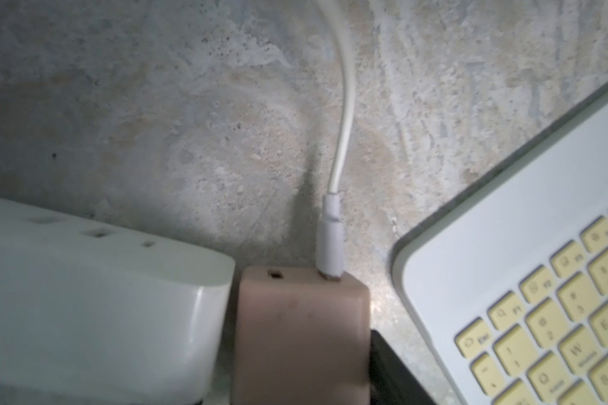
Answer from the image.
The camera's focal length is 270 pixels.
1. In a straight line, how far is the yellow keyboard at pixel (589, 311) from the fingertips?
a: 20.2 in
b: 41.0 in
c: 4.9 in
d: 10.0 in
c: 4.9 in
